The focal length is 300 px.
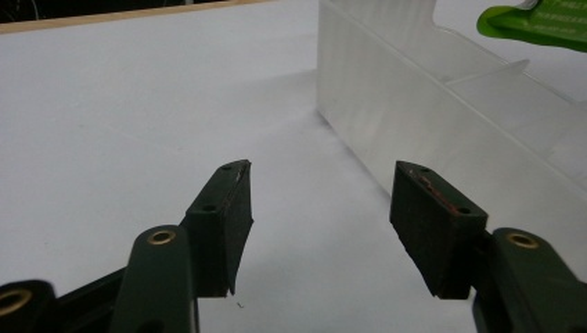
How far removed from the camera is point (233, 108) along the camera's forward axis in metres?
0.256

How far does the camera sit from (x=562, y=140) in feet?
0.683

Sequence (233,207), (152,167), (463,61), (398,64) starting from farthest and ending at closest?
(463,61)
(152,167)
(398,64)
(233,207)

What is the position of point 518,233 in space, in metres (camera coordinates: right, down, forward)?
(0.051, 0.015, 0.068)

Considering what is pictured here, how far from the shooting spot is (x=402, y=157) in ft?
0.579

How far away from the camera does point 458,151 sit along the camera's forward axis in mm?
139

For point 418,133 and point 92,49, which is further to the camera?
point 92,49

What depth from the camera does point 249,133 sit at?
0.779 feet

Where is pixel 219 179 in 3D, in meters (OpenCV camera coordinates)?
(-0.022, 0.004, 0.089)

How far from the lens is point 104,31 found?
0.327 metres

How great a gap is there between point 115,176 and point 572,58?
1.636 ft

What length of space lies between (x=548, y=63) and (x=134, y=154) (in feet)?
1.473

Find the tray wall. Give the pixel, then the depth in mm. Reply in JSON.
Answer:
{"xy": [416, 97], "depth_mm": 152}

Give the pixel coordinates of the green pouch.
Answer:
[533,21]

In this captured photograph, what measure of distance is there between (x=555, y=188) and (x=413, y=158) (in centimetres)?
6.9

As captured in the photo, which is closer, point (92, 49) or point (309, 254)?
point (309, 254)

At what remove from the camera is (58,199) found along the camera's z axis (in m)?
0.187

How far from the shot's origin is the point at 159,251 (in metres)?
0.063
